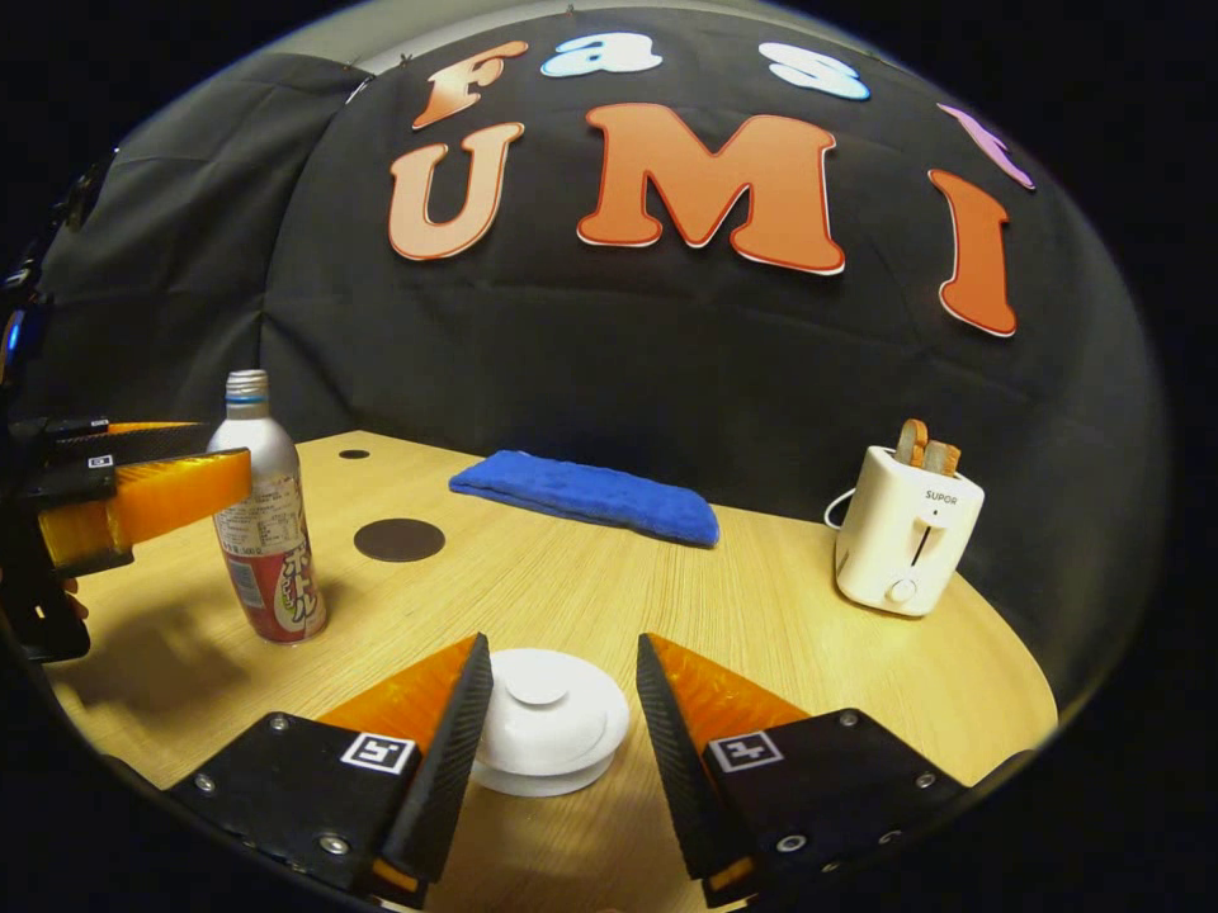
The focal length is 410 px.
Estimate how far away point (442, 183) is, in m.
0.58
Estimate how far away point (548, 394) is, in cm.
64.6
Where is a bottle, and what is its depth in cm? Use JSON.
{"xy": [265, 521], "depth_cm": 19.6}
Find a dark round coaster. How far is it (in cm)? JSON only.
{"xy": [395, 540], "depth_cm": 41.1}
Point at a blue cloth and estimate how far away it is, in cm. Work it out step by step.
Location: (563, 490)
Edges: (469, 468), (716, 521)
Size in the image = sqrt((716 - 469)**2 + (521 - 468)**2) = 253 px
Real size ~ 36.2 cm
Distance = focal length * real size / size in the image = 410 * 36.2 / 253 = 58.7 cm
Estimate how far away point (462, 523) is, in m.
0.47
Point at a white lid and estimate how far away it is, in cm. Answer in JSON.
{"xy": [558, 708], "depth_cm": 13.1}
